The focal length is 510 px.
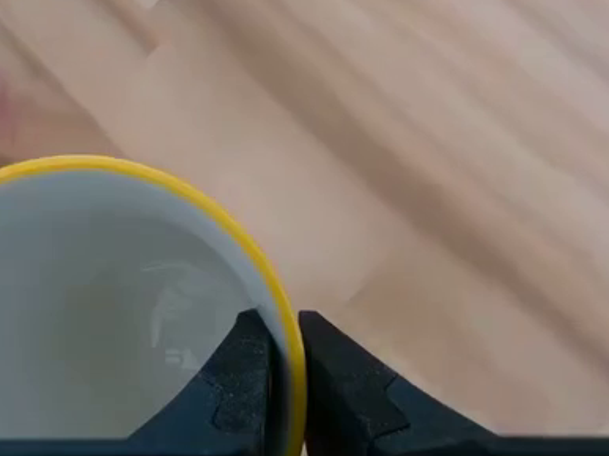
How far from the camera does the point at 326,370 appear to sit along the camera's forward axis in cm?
8.0

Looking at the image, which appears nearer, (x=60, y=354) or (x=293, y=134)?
(x=60, y=354)

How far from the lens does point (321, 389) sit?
3.25 inches

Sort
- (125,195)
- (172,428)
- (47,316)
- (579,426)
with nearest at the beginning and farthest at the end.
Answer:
(172,428), (125,195), (47,316), (579,426)

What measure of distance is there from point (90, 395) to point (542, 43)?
0.34 m

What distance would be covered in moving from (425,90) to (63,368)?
0.977ft

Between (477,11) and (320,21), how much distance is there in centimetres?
10.3

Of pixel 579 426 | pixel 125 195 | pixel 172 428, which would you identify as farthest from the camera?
pixel 579 426

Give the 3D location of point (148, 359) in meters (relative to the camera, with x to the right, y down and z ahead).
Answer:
(-0.043, 0.036, 0.135)

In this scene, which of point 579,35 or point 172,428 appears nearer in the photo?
point 172,428

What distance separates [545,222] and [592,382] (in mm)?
98

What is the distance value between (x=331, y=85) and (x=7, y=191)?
0.978ft

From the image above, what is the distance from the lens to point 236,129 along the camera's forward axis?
37.7 centimetres

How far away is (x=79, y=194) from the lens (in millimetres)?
100

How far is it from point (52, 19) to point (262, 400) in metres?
0.45

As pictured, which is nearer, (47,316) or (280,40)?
(47,316)

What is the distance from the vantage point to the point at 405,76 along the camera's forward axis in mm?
358

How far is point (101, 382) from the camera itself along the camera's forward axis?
13.0 centimetres

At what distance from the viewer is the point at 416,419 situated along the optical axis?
64 mm

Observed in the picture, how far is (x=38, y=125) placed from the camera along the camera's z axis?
40.9cm

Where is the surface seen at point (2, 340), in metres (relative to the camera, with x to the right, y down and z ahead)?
(-0.072, 0.027, 0.114)

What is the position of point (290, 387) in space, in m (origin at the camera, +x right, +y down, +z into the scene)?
(-0.003, 0.027, 0.086)

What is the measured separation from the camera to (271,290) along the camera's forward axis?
8.8cm
